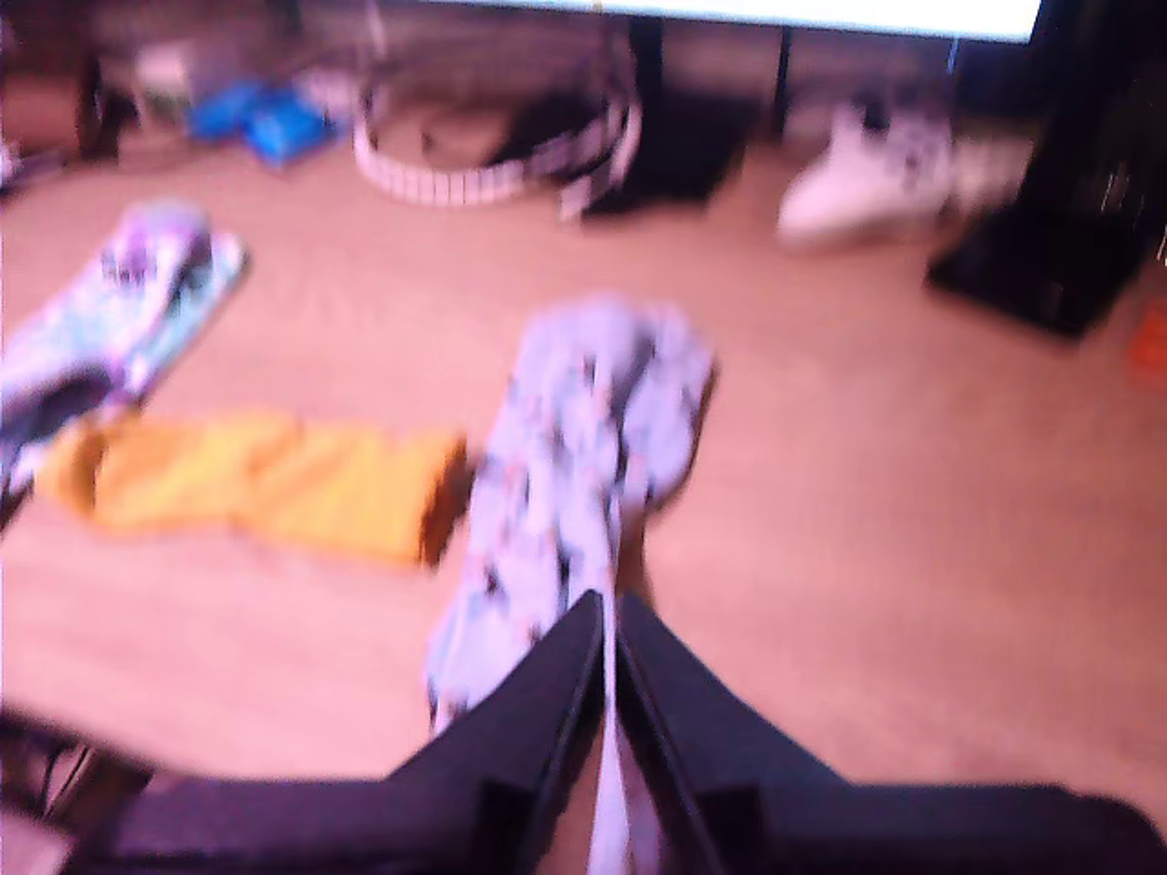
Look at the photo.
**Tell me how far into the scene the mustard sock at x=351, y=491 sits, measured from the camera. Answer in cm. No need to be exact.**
Approx. 40 cm

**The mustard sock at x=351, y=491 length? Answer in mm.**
Approx. 203 mm

